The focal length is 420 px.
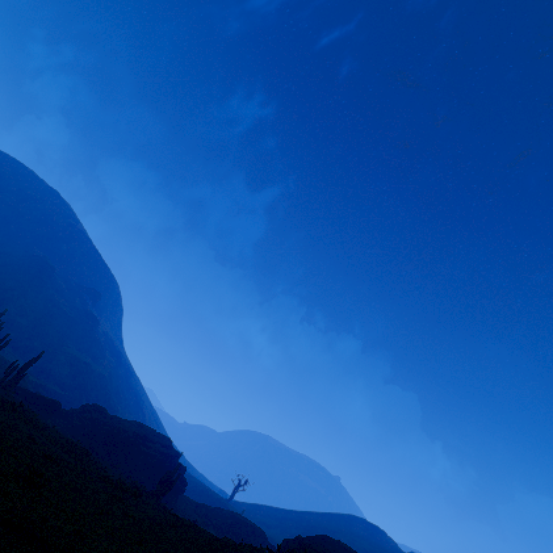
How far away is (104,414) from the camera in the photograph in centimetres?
4792

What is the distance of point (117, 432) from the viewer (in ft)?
141

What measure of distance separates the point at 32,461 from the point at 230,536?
4296 cm

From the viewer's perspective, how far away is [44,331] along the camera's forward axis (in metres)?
79.2

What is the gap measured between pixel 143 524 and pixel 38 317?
78060 mm

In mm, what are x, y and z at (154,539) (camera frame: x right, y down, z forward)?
(-3284, 7153, 11970)

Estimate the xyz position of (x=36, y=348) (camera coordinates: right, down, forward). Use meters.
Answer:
(-40.76, 12.17, 74.75)

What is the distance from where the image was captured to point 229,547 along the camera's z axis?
45.9ft

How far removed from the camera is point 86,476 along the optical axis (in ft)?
51.2

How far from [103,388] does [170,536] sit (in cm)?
7451

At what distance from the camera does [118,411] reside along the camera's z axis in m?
82.7

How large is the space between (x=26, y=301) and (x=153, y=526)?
79.4m

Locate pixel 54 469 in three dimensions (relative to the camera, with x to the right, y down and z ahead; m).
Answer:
(-6.17, 5.38, 12.36)

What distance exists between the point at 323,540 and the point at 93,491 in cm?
2261

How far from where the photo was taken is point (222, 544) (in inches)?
573

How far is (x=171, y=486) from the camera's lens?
3133 centimetres

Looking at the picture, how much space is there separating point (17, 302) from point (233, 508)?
5340cm

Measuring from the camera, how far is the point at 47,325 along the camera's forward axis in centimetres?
8096
